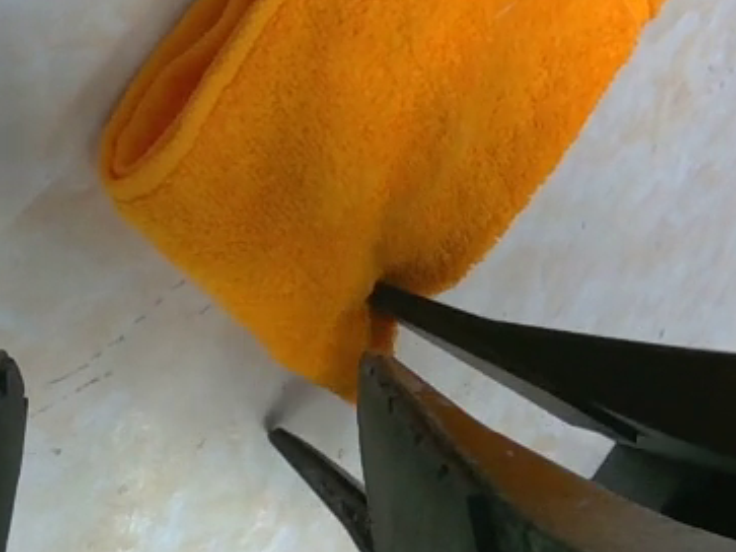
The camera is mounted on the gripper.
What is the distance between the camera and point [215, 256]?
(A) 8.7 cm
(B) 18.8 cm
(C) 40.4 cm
B
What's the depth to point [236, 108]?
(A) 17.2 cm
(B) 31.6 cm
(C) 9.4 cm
A
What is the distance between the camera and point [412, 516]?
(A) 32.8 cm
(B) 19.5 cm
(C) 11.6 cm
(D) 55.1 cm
C
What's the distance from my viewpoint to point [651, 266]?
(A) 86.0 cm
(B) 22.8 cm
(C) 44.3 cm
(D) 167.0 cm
C
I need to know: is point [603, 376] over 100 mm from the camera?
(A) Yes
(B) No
A
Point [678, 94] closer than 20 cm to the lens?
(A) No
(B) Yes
A
